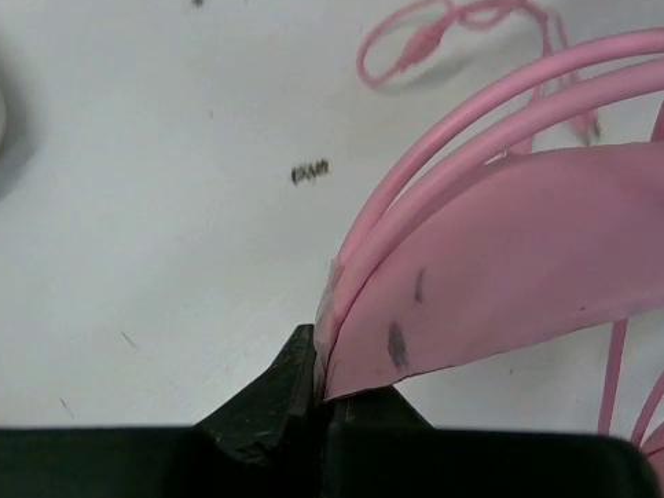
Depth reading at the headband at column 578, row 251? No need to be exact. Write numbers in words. nine centimetres
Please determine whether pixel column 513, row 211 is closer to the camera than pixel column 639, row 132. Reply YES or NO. YES
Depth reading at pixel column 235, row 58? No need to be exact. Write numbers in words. forty-two centimetres
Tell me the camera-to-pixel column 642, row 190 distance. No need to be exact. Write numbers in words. ten centimetres
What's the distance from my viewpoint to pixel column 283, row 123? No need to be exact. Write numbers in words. forty centimetres
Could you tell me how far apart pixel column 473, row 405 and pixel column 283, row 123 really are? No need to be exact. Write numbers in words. twenty-four centimetres
